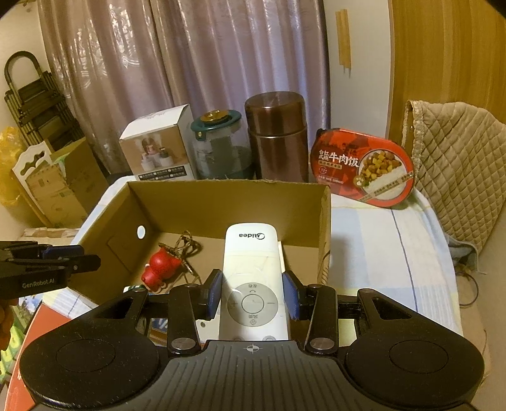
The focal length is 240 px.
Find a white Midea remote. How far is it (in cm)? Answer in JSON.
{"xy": [253, 313], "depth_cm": 12.1}
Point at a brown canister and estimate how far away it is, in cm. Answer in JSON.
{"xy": [274, 114], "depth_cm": 36.8}
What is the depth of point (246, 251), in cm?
15.2
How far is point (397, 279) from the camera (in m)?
0.304
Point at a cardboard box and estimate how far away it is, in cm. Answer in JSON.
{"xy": [155, 143], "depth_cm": 41.4}
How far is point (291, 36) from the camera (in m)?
0.932
